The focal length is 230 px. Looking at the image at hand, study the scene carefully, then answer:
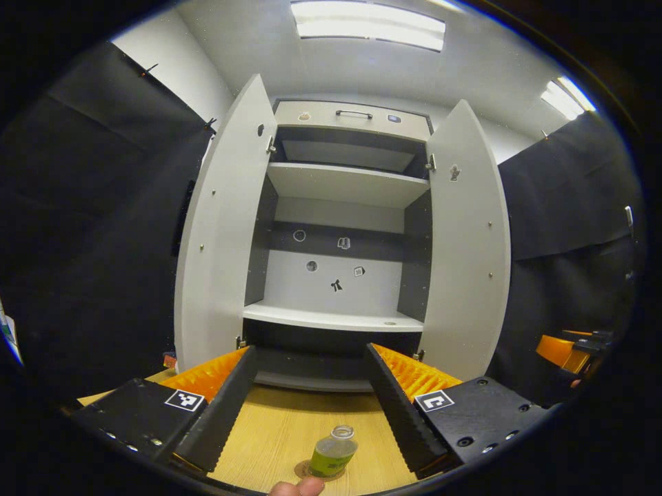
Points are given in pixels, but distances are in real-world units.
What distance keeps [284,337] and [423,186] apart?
2.321 feet

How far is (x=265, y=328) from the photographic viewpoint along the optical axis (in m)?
0.686

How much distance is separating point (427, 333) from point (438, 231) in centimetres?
28.7

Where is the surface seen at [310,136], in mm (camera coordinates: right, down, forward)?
(-57, -399, 612)

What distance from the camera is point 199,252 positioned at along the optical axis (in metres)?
0.260

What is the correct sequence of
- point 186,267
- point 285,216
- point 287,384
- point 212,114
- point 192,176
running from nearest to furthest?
point 186,267 < point 287,384 < point 285,216 < point 192,176 < point 212,114

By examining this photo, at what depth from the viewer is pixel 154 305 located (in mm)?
719

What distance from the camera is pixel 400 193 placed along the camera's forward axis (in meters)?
0.652

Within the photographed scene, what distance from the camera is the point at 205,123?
0.999m

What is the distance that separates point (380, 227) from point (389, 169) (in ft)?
0.850

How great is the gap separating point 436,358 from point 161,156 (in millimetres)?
1312

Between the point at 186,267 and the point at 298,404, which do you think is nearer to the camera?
the point at 186,267

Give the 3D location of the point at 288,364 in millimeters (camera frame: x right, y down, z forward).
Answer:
(-121, 401, 570)

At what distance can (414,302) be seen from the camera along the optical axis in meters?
0.603

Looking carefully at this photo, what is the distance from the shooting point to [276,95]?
72.91 inches

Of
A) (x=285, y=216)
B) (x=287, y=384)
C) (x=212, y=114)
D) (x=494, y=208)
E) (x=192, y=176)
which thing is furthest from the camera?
(x=212, y=114)

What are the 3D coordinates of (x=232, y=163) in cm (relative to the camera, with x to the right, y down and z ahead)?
(-16.8, -16.8, 32.8)

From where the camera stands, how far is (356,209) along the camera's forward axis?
0.783 m

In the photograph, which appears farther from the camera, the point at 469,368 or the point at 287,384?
the point at 287,384

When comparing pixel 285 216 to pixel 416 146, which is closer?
pixel 416 146

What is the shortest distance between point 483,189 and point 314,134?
0.513 meters

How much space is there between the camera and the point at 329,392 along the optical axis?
62.0 centimetres

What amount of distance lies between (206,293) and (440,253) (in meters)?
0.495
